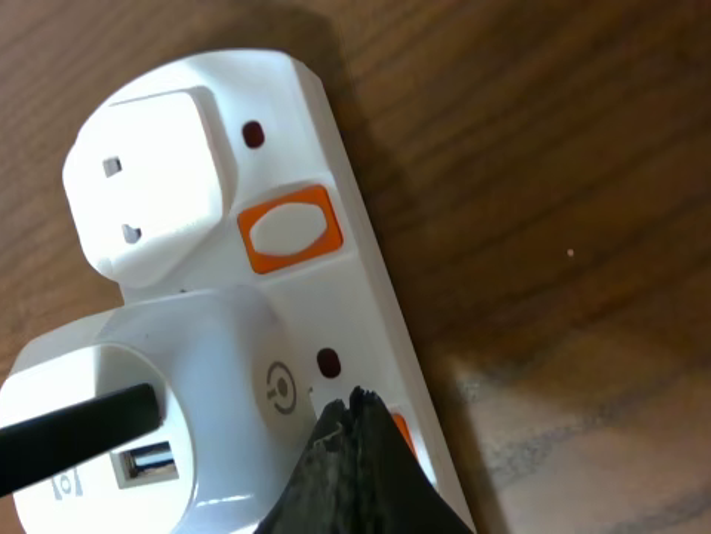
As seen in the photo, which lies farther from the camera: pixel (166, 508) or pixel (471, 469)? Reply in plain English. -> I'd go with pixel (471, 469).
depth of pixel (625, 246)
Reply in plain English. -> It's roughly 4.2 inches from the lens.
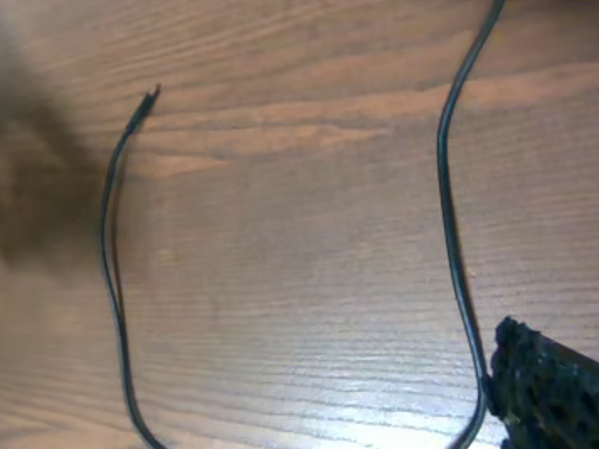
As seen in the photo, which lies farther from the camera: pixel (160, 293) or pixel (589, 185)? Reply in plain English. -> I'd go with pixel (160, 293).
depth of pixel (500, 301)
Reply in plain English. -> It's roughly 11.6 inches from the lens.
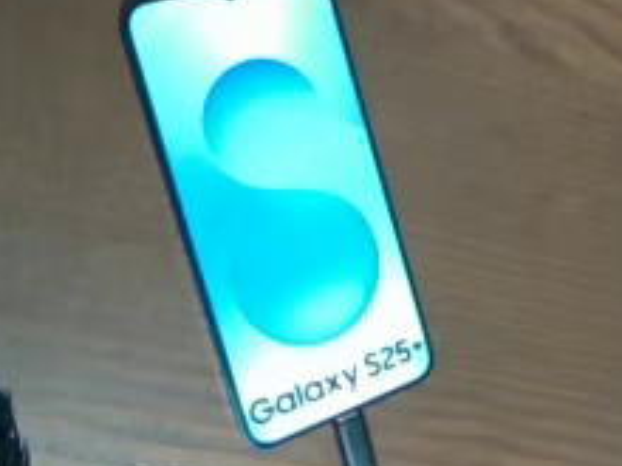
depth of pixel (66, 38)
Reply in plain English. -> It's roughly 12.0 inches from the lens.
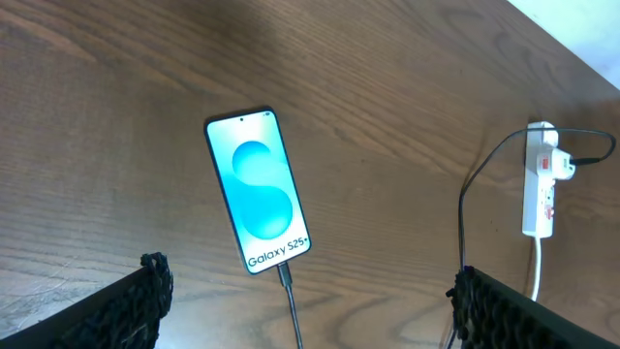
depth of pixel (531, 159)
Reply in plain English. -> It's roughly 21.8 inches from the lens.
